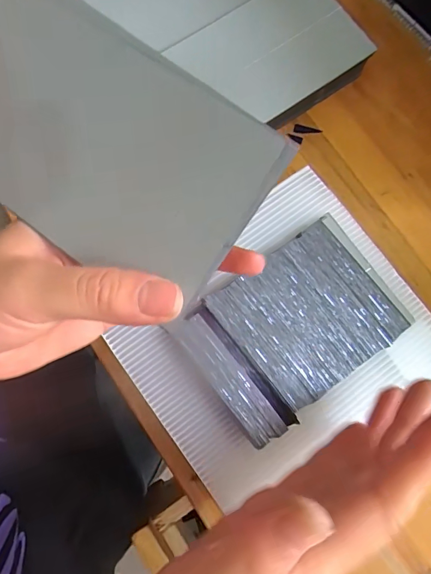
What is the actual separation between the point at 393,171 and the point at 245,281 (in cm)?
13.6

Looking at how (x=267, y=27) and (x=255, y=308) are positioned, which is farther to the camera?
(x=267, y=27)

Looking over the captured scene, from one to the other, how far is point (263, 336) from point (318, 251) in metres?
0.059

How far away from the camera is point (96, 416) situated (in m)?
0.451

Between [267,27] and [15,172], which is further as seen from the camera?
[267,27]

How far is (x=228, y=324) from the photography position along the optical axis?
8.66 inches

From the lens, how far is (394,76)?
0.914ft

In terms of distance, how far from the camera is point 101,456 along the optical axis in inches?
17.07

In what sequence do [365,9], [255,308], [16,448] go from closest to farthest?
[255,308]
[365,9]
[16,448]

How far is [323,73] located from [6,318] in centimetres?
23.5

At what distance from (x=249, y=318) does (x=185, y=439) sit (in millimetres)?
74

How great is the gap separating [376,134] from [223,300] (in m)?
0.163

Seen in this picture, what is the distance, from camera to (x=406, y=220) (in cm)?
26.4

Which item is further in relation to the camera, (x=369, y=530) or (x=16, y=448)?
(x=16, y=448)

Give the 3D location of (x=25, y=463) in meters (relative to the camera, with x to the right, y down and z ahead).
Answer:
(-0.201, 0.187, 0.422)

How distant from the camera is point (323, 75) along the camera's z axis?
255mm

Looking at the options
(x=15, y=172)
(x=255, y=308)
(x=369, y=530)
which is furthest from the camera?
(x=255, y=308)

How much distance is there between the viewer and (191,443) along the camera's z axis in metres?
0.215

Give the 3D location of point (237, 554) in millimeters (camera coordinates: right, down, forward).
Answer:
(7, 81, 121)

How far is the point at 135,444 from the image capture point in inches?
17.32

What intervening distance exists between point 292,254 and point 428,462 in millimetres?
124

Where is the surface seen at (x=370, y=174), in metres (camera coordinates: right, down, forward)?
(0.104, -0.076, 0.269)

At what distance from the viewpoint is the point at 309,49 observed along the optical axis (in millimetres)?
261
